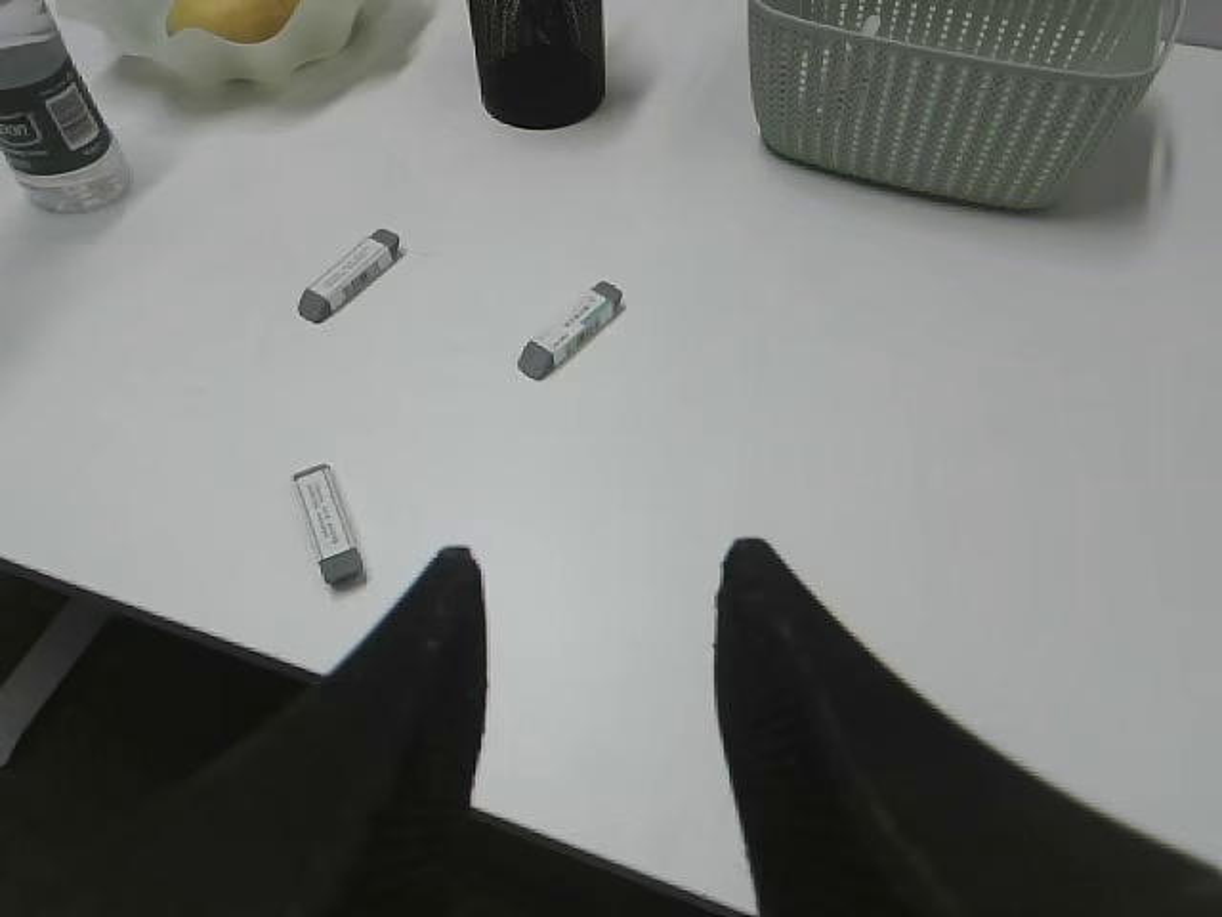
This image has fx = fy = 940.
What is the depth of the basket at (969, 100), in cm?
45.8
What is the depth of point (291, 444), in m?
0.415
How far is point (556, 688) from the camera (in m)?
0.346
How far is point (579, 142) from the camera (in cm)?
54.5
